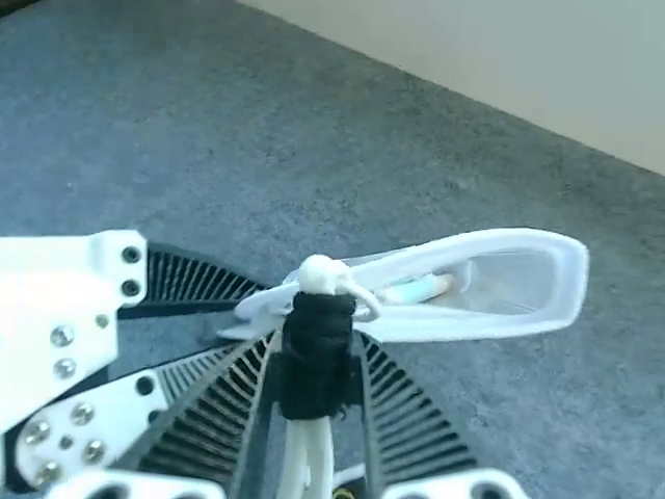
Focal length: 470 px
* **depth reading for point (192, 87):** 49.7 cm
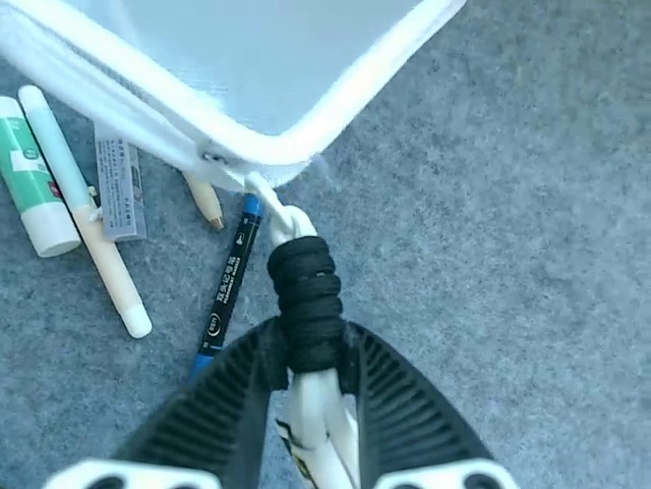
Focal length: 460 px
* **depth reading for point (389, 248):** 24.7 cm
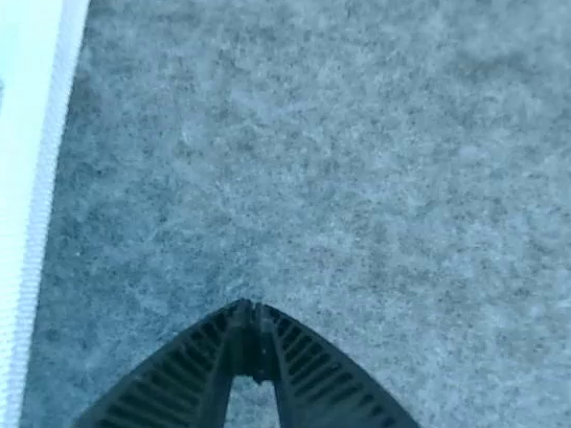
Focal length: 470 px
* **depth reading for point (397, 187):** 14.2 cm
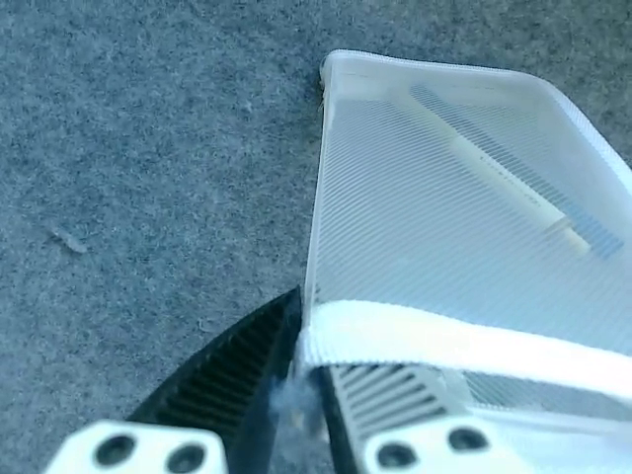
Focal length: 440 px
* **depth reading for point (4, 151):** 26.4 cm
